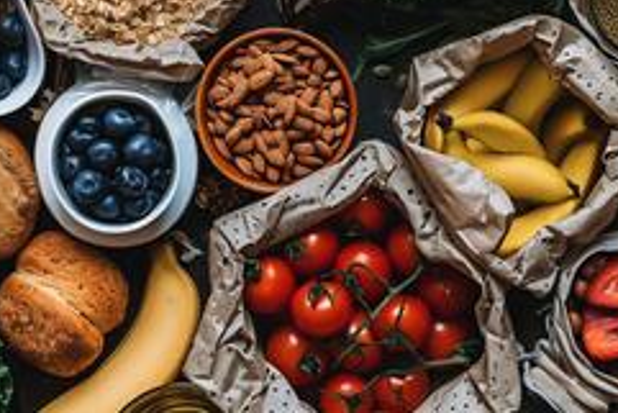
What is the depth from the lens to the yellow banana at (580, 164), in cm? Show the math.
Edge pixels: (601, 134), (573, 194)
Actual size across the view: about 8.9 cm
Apparent size = sqrt((601 - 573)^2 + (194 - 134)^2) = 66 px
Focal length: about 1530 px
Depth = focal length * actual size / apparent size = 1530 * 8.9 / 66 = 206.3 cm
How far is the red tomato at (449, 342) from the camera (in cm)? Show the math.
Edge pixels: (425, 342), (471, 342)
Actual size across the view: about 6.3 cm
Apparent size = 471 - 425 = 46 px
Depth = focal length * actual size / apparent size = 1530 * 6.3 / 46 = 209.5 cm
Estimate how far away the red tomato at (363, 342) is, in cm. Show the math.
Edge pixels: (361, 313), (361, 372)
Actual size across the view: about 8.2 cm
Apparent size = 372 - 313 = 59 px
Depth = focal length * actual size / apparent size = 1530 * 8.2 / 59 = 212.6 cm
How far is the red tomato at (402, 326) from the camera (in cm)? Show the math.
Edge pixels: (372, 323), (433, 323)
Actual size across the view: about 8.4 cm
Apparent size = 433 - 372 = 61 px
Depth = focal length * actual size / apparent size = 1530 * 8.4 / 61 = 210.7 cm
